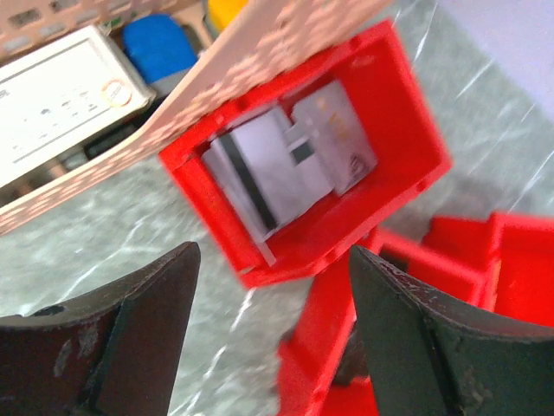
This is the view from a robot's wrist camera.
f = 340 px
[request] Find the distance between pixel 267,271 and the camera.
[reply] 24.3 centimeters
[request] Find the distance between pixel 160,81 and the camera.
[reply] 23.2 centimeters
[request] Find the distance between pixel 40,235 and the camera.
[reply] 23.8 centimeters
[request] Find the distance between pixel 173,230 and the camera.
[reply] 26.8 centimeters
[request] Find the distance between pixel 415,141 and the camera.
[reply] 26.4 centimeters
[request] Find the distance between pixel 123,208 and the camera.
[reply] 25.5 centimeters
